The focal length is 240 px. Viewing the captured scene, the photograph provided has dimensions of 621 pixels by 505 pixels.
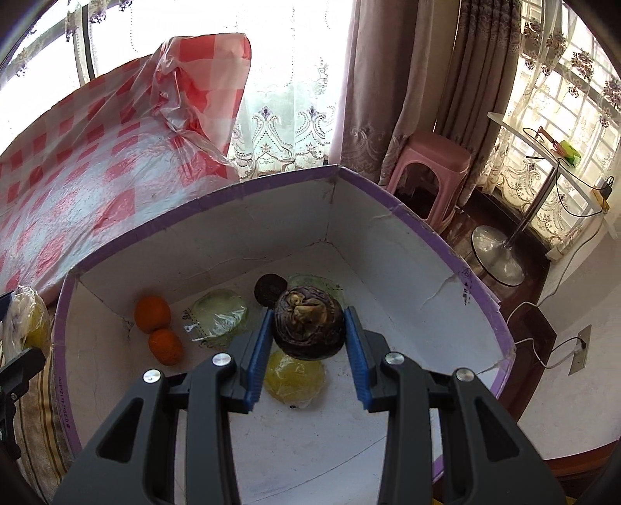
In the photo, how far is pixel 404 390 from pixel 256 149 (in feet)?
3.675

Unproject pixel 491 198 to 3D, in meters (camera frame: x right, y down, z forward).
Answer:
(1.189, -0.376, 1.201)

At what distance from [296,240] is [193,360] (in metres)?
0.183

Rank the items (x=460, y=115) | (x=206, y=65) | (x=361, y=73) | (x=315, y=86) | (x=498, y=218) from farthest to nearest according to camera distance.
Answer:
(x=498, y=218) → (x=460, y=115) → (x=315, y=86) → (x=361, y=73) → (x=206, y=65)

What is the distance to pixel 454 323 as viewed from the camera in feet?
0.578

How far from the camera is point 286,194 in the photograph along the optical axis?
0.759ft

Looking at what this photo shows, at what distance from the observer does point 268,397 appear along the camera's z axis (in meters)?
0.196

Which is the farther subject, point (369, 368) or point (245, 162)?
point (245, 162)

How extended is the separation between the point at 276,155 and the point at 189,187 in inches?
36.89

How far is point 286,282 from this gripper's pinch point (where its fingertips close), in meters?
0.125

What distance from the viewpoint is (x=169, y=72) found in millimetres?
244

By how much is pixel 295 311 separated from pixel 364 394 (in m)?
0.052

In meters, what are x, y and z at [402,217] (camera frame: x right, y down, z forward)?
(0.082, -0.034, 0.200)

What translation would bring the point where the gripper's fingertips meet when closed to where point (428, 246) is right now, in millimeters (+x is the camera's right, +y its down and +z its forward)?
(100, -44, 57)

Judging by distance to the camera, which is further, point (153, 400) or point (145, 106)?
point (145, 106)

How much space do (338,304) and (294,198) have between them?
0.150 meters

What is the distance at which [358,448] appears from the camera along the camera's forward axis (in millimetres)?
166

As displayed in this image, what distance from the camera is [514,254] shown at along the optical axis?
1.060 meters

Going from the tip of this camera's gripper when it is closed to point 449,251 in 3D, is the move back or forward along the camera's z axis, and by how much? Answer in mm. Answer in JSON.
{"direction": "forward", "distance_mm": 40}

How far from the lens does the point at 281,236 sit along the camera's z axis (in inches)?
10.72

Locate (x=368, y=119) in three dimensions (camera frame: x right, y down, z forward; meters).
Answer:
(0.241, -0.554, 0.838)

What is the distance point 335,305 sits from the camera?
11.6 centimetres

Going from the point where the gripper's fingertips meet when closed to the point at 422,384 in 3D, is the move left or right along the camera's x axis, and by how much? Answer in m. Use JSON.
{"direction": "right", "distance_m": 0.035}

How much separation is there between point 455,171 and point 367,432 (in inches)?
36.94

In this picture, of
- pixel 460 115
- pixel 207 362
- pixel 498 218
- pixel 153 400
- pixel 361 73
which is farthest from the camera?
pixel 498 218

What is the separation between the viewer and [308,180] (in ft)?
0.751

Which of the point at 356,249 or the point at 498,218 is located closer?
the point at 356,249
